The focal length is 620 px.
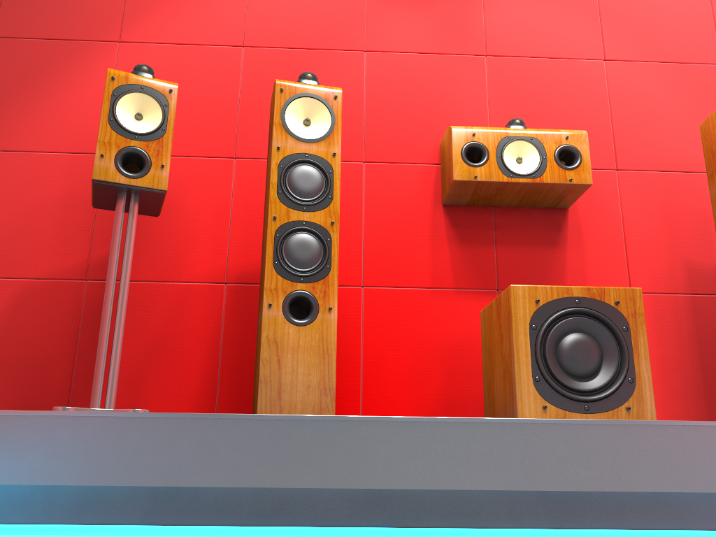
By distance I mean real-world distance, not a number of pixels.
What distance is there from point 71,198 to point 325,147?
110 cm

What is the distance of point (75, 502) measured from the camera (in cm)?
149

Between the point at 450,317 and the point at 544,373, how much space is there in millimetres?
687

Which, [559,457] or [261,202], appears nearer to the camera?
[559,457]

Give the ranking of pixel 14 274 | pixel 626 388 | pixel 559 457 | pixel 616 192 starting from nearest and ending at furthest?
1. pixel 559 457
2. pixel 626 388
3. pixel 14 274
4. pixel 616 192

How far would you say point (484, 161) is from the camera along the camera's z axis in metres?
2.18

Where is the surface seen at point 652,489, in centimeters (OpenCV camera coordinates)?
(65, 48, 136)

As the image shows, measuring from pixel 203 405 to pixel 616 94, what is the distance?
79.9 inches

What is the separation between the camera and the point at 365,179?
239cm

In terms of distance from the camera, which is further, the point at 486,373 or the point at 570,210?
the point at 570,210

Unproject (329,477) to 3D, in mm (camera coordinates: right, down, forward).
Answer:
(-61, 451, 1339)

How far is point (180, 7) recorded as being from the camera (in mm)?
2571

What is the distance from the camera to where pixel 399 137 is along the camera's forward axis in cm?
245

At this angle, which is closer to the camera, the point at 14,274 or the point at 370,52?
the point at 14,274

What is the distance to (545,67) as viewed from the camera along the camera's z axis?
8.42ft

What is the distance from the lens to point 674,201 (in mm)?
2424

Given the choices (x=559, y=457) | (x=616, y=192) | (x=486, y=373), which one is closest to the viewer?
(x=559, y=457)

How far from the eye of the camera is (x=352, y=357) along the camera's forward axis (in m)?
2.20

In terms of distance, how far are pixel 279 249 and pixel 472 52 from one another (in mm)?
1385

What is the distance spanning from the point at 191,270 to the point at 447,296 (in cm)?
94

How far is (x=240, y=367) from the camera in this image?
7.14 ft

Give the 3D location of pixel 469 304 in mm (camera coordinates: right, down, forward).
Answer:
(409, 132, 2274)

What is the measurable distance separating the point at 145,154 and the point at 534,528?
145 centimetres
